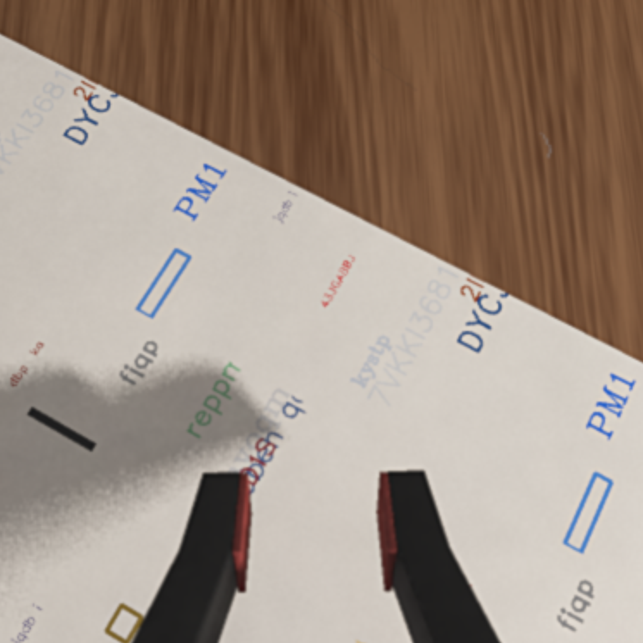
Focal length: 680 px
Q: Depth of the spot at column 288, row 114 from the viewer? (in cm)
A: 18.5 centimeters
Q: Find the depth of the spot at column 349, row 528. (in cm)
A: 15.3 centimeters
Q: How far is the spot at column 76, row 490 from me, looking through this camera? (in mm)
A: 153 millimeters
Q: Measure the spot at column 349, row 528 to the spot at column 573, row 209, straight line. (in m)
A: 0.100 meters
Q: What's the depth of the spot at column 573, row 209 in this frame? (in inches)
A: 7.1 inches
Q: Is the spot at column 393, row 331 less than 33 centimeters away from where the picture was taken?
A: yep
